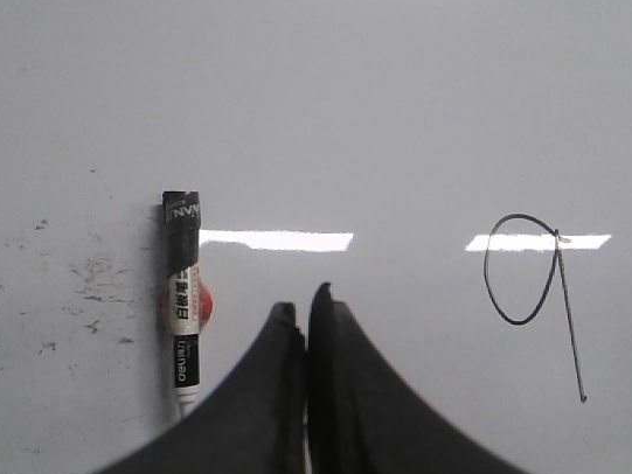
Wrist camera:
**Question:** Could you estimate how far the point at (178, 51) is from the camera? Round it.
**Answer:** 35 cm from the camera.

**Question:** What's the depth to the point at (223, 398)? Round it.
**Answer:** I'd say 8 cm.

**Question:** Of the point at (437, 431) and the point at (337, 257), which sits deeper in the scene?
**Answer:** The point at (337, 257) is farther.

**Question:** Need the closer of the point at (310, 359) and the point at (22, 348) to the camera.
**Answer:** The point at (310, 359) is in front.

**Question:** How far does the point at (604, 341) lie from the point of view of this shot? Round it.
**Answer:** The camera is 44 cm from the point at (604, 341).

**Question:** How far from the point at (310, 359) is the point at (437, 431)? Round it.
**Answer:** 4 cm or so.

